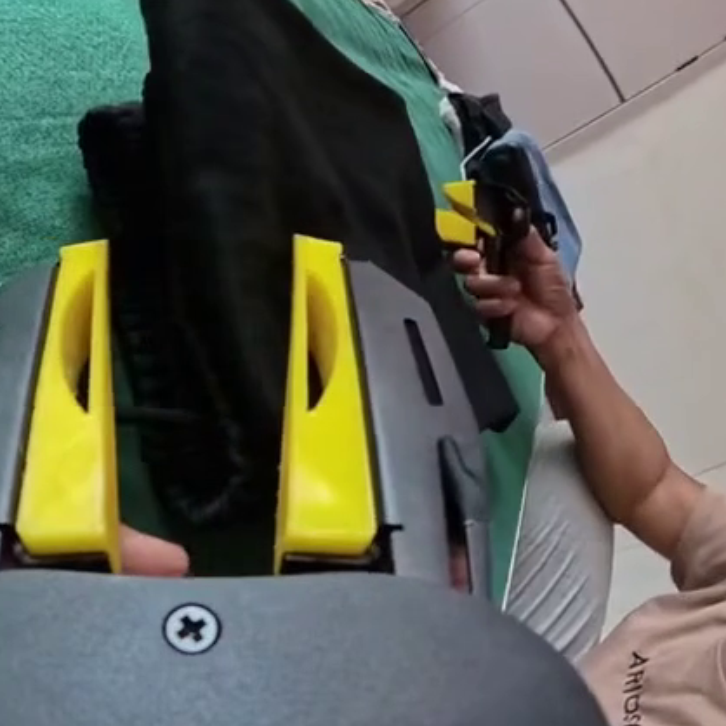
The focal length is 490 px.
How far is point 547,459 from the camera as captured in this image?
2.478 feet

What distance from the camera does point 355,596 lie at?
59 mm

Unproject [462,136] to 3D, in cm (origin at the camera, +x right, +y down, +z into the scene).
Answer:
(28.2, -55.7, 117.9)

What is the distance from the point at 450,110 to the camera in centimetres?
116.8

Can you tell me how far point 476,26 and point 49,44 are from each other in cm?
350.7

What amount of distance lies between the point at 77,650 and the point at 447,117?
1.33 m

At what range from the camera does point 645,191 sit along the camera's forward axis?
3106mm

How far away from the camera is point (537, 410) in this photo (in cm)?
88.5

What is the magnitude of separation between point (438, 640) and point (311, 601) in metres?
0.02

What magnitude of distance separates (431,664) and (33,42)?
33.0 cm

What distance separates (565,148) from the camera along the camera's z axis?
3.14m

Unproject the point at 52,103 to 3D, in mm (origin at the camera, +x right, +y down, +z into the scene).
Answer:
(-166, -141, 203)

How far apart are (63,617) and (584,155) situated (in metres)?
3.74

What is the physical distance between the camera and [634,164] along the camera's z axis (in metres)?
3.04

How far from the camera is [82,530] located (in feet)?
0.20

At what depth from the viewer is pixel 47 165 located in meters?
0.19

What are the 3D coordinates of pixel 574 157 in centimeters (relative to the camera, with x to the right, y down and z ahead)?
(154.8, -131.4, 315.5)

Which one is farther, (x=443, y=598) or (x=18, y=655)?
(x=443, y=598)
